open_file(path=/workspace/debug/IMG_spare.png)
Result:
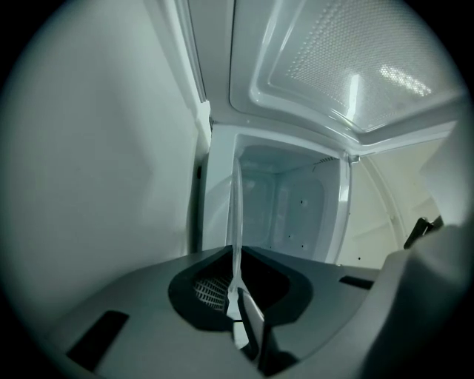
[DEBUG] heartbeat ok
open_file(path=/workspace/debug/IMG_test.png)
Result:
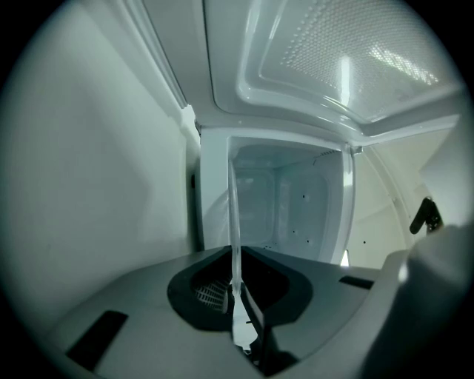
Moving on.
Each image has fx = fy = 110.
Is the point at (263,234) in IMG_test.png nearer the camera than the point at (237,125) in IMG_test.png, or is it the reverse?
The point at (237,125) in IMG_test.png
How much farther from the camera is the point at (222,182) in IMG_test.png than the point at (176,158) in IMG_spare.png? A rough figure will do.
1 inch
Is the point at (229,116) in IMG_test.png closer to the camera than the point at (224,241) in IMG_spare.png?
Yes
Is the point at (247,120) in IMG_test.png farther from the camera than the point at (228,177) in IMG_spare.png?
No
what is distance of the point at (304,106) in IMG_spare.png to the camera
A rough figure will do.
About 3 inches
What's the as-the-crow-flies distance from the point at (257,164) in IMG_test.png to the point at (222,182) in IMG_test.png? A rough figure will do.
About 9 inches
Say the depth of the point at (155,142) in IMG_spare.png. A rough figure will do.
About 2 inches
